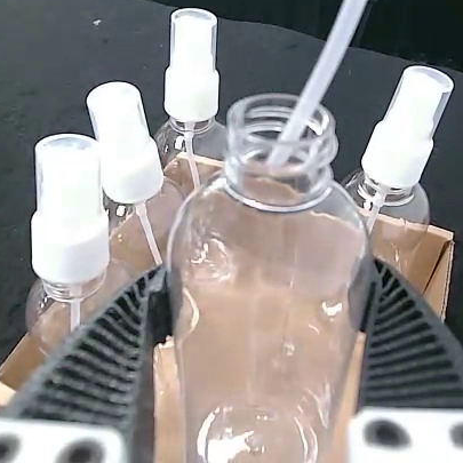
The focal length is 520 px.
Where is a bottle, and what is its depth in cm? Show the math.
Position in the image: (269, 313)
Edges: (168, 278), (369, 278)
Size in pixels = 369 − 168 = 201 px
Actual size ≈ 4.5 cm
Distance from the camera = focal length × actual size ÷ size in pixels = 520 × 4.5 ÷ 201 = 11.6 cm
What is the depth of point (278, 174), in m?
0.103
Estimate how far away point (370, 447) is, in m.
0.074
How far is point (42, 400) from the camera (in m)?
0.085
